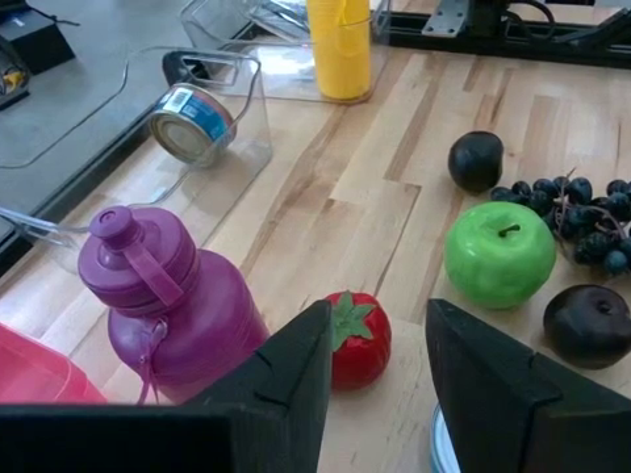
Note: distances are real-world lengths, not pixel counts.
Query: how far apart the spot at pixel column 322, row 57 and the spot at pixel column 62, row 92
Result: roughly 264.5 centimeters
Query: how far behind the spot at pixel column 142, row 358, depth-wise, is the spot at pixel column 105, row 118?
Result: roughly 215.6 centimeters
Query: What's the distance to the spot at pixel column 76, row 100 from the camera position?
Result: roughly 252.8 centimeters
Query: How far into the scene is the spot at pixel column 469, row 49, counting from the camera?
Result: roughly 58.8 centimeters
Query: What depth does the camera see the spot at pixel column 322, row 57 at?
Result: roughly 53.3 centimeters
